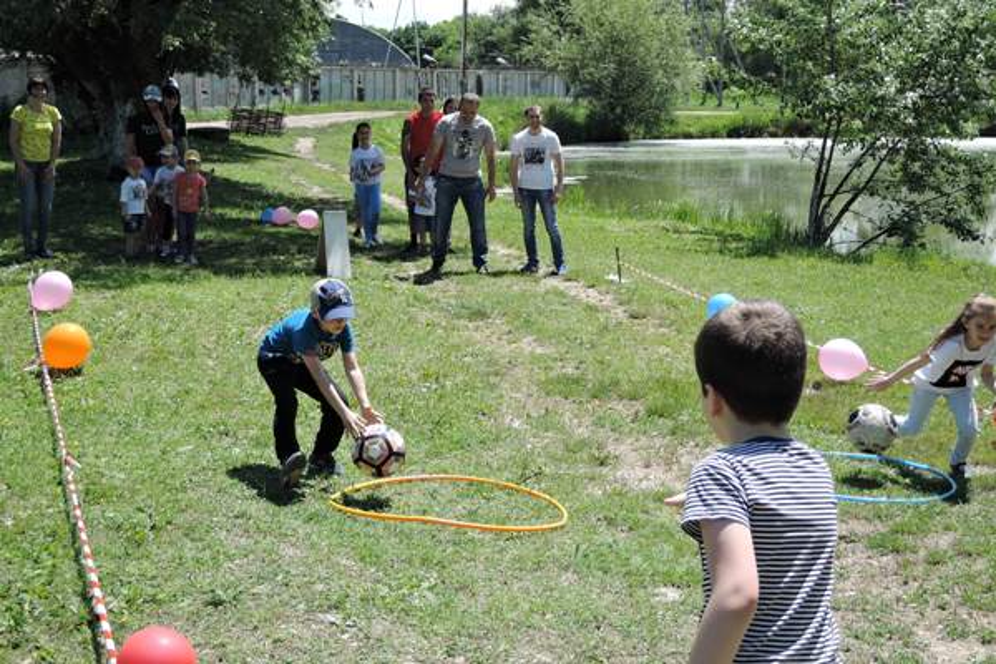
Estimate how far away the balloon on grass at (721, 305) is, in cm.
1001.6
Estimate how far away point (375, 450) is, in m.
6.488
